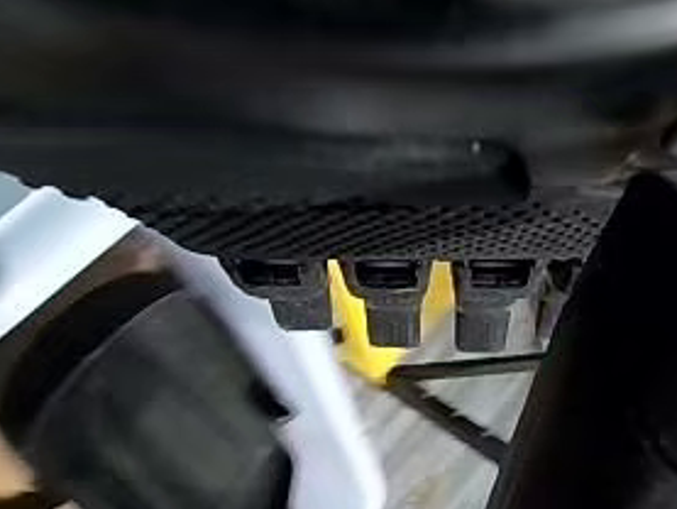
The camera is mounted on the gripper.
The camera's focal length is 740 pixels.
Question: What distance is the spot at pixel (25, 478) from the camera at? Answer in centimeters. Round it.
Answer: 45 cm

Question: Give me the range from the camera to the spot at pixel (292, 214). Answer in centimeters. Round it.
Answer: 11 cm

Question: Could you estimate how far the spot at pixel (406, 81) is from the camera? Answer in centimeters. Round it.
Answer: 5 cm

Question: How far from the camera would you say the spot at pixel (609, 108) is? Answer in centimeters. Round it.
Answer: 5 cm

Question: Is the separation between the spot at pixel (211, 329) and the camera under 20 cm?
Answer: No

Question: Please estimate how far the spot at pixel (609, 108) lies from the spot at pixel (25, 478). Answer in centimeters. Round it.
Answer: 47 cm

